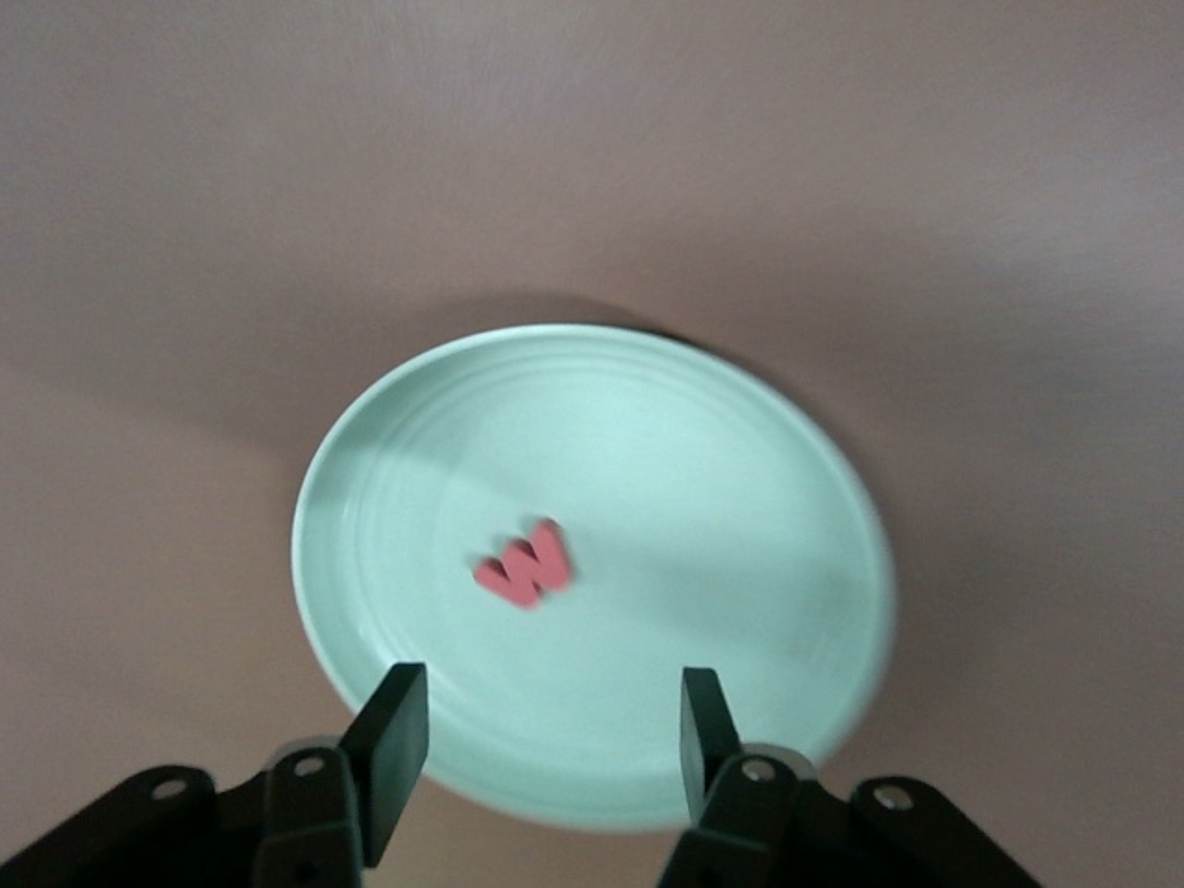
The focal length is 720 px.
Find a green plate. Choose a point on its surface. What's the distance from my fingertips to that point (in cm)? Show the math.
Where the fingertips would meet: pixel (552, 723), depth ≈ 16.4 cm
Green plate: pixel (726, 544), depth ≈ 24.6 cm
Forward = object depth − fingertip depth = 24.6 − 16.4 = 8.2 cm
Right of the fingertips ≈ 5.4 cm
Down from the fingertips ≈ -3.0 cm
Straight-line distance = √(forward² + right² + down²) = √(8.2² + 5.4² + (-3.0)²) = 10.3 cm
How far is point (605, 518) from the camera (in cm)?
24.8
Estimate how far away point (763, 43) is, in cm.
19.0
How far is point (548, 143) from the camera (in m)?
0.207
